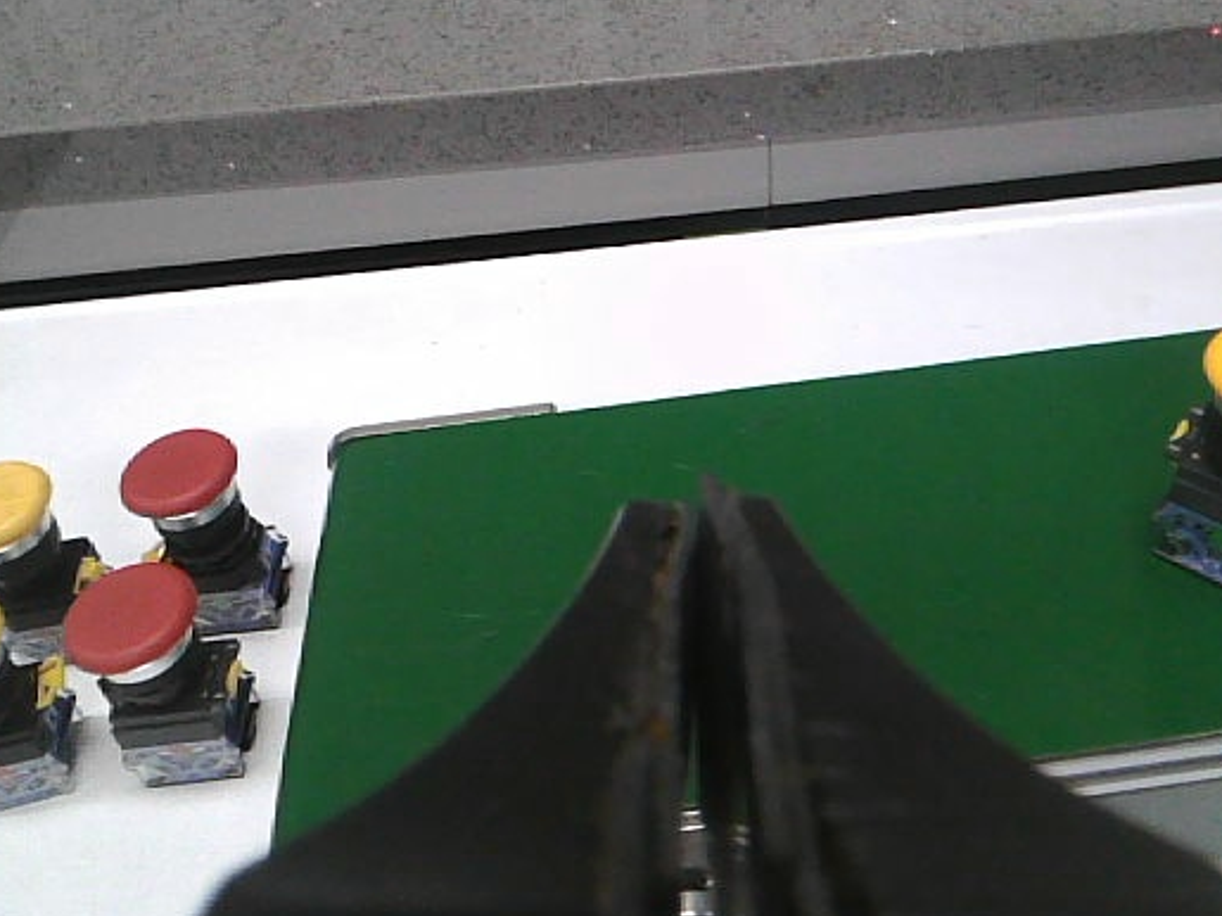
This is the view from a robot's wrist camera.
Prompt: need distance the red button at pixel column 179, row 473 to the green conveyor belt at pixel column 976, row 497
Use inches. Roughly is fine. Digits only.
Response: 10

